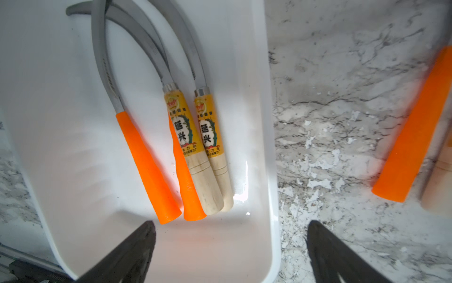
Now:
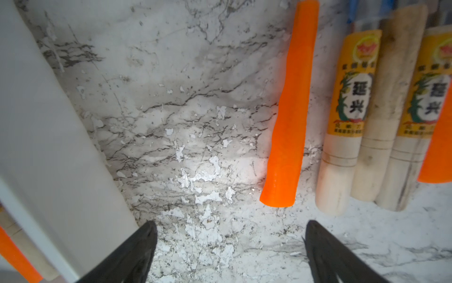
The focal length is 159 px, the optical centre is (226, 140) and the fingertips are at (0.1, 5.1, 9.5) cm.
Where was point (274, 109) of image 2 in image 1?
[399, 121]
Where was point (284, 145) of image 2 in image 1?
[406, 151]
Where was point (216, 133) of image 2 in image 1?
[345, 131]
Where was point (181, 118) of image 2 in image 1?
[320, 115]
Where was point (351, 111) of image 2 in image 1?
out of view
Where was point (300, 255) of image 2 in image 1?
[387, 257]
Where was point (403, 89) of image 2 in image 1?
out of view
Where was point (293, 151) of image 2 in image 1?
[413, 157]
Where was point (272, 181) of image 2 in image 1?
[389, 178]
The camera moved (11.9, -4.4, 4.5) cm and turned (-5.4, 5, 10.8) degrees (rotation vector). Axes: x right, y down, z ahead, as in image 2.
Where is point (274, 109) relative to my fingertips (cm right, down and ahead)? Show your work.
In image 1: (399, 121)
Lens distortion: small
With the camera's turn undone = (399, 121) rotated by (5.4, -5, -10.8) degrees = (368, 79)
Disparity in x = 368 - 274 = 94 px
Pixels from centre = 368 - 226 = 142 px
Depth = (focal length · move right - pixels from centre · move ahead) / disparity = (159 · 11.9 - 142 · 4.5) / 94 = (1892.1 - 639) / 94 = 1253.1 / 94 = 13.3 cm
Right of the camera ≈ 4.0 cm
Down from the camera ≈ -2.4 cm
Offset = (right, down, depth) - fingertips = (4.0, -2.4, 13.3) - (0.1, 5.1, 9.5) = (3.9, -7.5, 3.8) cm
Is that point where the fingertips would close? no
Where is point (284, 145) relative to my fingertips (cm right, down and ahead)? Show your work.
In image 1: (406, 151)
Lens distortion: small
With the camera's turn undone = (406, 151) rotated by (5.4, -5, -10.8) degrees = (376, 106)
Disparity in x = 376 - 284 = 92 px
Pixels from centre = 376 - 226 = 150 px
Depth = (focal length · move right - pixels from centre · move ahead) / disparity = (159 · 11.9 - 150 · 4.5) / 92 = (1892.1 - 675) / 92 = 1217.1 / 92 = 13.2 cm
Right of the camera = (x - centre x) · depth / focal length = (284 - 226) · 13.2 / 159 = 4.8 cm
Down from the camera = (y - centre y) · depth / focal length = (145 - 140) · 13.2 / 159 = 0.4 cm
Offset = (right, down, depth) - fingertips = (4.8, 0.4, 13.2) - (0.1, 5.1, 9.5) = (4.7, -4.7, 3.7) cm
Is that point where the fingertips would close? no
